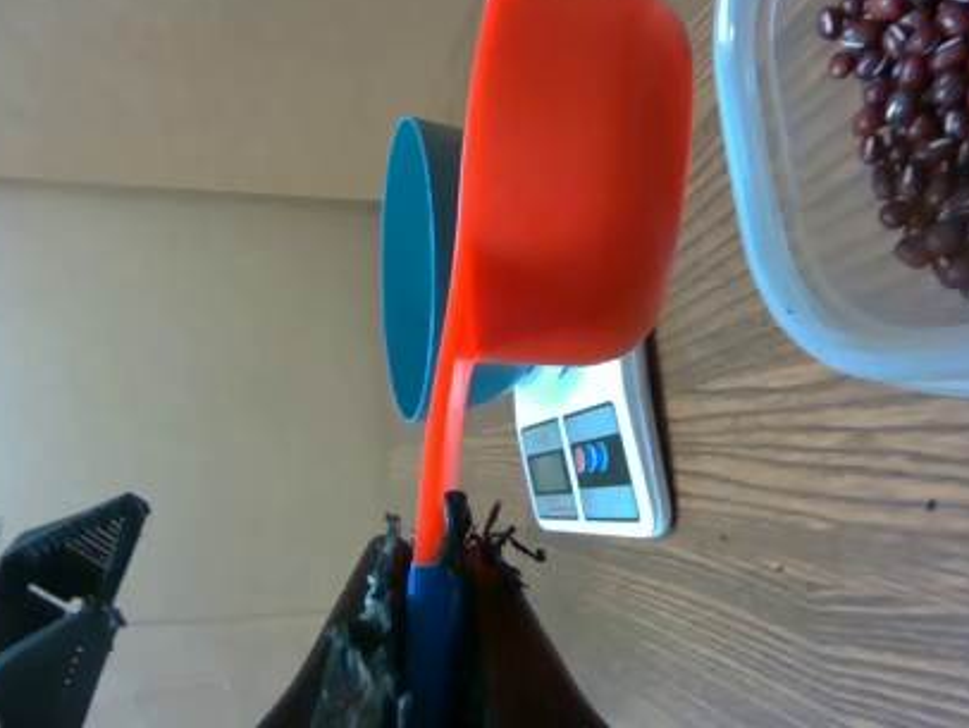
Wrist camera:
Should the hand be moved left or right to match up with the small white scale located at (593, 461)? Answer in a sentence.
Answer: Relative to the gripper, the small white scale is on the right.
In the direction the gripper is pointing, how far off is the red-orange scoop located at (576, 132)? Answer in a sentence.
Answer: The gripper's remaining advance to be level with the red-orange scoop is 2.8 cm.
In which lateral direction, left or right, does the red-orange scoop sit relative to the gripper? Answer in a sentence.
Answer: The red-orange scoop is positioned to the gripper's right.
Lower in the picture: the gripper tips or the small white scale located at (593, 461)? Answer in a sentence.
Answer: In the picture, the gripper tips appear lower than the small white scale located at (593, 461).
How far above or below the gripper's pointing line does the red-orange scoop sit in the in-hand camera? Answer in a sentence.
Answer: To line the gripper up with the red-orange scoop in its own frame, it must move 4.9 cm up.
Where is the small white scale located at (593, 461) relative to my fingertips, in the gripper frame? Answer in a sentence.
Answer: Using the gripper's own axes, the move from the fingertips to the small white scale located at (593, 461) is 6.6 cm right, 16.6 cm down and 24.7 cm forward.
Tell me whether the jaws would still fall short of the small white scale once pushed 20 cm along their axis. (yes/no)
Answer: Yes
